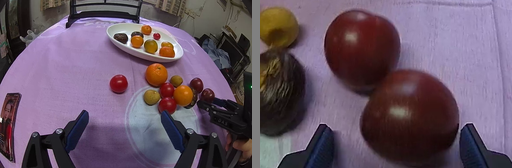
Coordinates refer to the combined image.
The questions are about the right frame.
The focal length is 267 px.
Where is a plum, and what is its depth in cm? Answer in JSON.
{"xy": [409, 113], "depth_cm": 9.7}
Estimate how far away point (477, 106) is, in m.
0.132
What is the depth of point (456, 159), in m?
0.117
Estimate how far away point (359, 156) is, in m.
0.120
